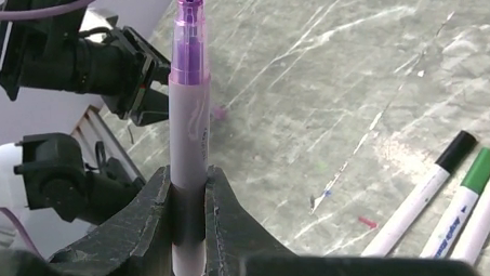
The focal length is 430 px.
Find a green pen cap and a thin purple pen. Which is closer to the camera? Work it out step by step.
Green pen cap: pixel (479, 173), depth ~ 27.7 cm
Thin purple pen: pixel (190, 78), depth ~ 10.8 cm
Depths: 10.8 < 27.7
Closer to the camera: thin purple pen
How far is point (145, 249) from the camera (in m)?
0.080
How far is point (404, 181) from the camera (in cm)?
31.8
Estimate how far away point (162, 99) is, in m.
0.494
